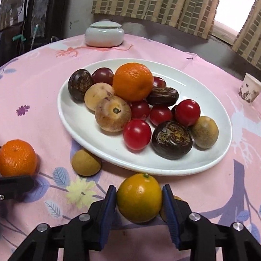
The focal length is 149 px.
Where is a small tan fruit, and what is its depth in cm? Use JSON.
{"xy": [85, 162], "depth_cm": 12.9}
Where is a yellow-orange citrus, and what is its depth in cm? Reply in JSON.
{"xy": [138, 198], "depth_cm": 10.5}
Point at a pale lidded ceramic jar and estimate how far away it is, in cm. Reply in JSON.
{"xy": [104, 34], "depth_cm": 35.1}
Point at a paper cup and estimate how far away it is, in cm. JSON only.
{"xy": [251, 90], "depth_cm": 30.8}
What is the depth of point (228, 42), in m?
0.651
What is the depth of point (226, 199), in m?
0.155
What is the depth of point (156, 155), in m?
0.167
